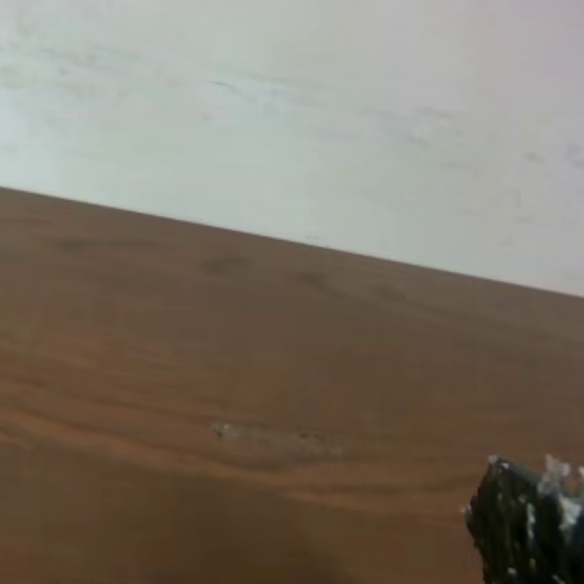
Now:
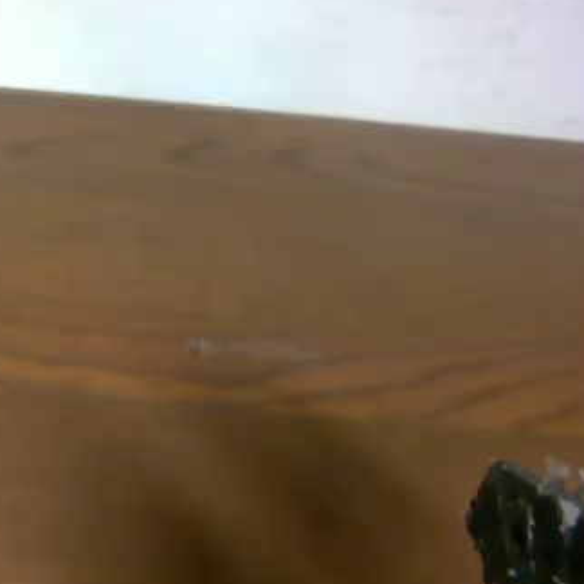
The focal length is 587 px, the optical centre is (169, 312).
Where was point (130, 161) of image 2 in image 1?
[166, 266]
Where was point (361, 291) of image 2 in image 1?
[380, 399]
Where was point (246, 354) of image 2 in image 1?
[267, 442]
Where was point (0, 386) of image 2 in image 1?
[27, 442]
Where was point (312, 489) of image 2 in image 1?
[332, 576]
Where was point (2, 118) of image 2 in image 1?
[53, 219]
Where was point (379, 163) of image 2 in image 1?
[396, 294]
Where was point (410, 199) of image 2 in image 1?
[425, 326]
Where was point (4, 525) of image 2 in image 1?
[16, 573]
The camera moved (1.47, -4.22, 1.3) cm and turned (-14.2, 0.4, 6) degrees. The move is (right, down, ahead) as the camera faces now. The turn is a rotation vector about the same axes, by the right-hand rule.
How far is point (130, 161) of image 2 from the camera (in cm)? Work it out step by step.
Same point in image 1: (166, 266)
Lens distortion: small
With the camera's turn undone = (166, 266) rotated by (14.2, -0.4, -6) degrees = (149, 115)
Disparity in y = 115 - 161 = -46 px
Pixels from centre = 115 - 312 = -197 px
Depth = (focal length * move down - pixels from centre * move ahead) / disparity = (587 * (-4.22) - (-197) * 1.3) / (-46) = (-2477.14 - (-256.1)) / (-46) = -2221.04 / (-46) = 48.3 cm
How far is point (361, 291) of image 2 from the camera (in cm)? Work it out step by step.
Same point in image 1: (380, 399)
Lens distortion: small
With the camera's turn undone = (380, 399) rotated by (14.2, -0.4, -6) degrees = (375, 231)
Disparity in y = 231 - 291 = -60 px
Pixels from centre = 231 - 312 = -81 px
Depth = (focal length * move down - pixels from centre * move ahead) / disparity = (587 * (-4.22) - (-81) * 1.3) / (-60) = (-2477.14 - (-105.3)) / (-60) = -2371.84 / (-60) = 39.5 cm
